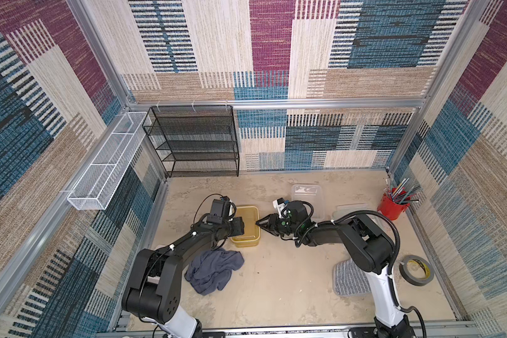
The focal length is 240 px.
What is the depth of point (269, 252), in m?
0.951
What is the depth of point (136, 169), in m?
1.027
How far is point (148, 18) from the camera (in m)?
0.737
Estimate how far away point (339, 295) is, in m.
0.841
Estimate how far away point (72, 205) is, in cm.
64.4
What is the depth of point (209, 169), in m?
1.244
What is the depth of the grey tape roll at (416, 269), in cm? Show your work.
Opposite edges: (416, 254), (416, 284)
Physical size: about 11.4 cm
Size in pixels = 284 - 254 = 30 px
Depth = focal length * physical size / size in pixels = 240 * 11.4 / 30 = 91.2 cm
